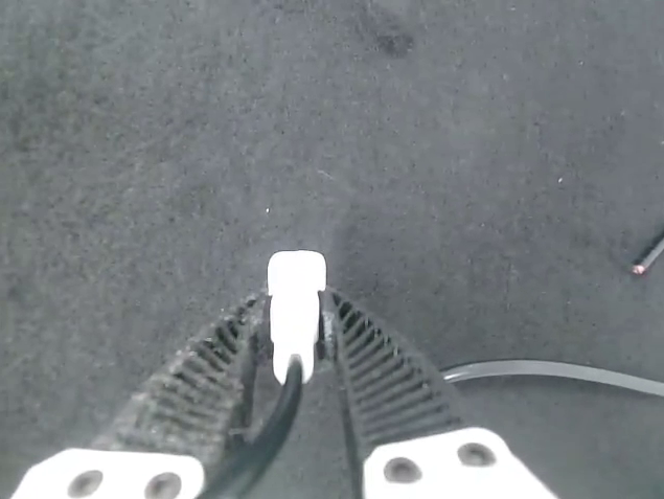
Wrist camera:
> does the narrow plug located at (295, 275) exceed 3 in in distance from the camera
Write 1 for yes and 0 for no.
1
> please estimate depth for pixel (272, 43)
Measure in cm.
16.8 cm
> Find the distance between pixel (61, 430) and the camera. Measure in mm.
154 mm
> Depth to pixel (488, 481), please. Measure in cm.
7.3 cm
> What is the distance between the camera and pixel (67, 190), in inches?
6.2 in
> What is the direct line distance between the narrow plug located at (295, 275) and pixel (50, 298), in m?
0.088 m
